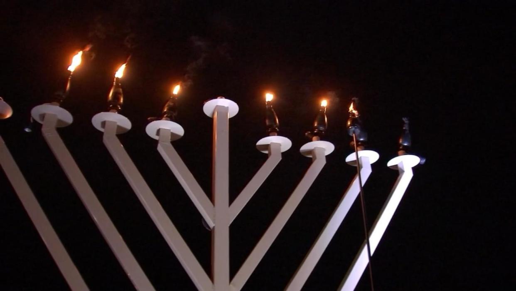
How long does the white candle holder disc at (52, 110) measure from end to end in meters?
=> About 0.26 m
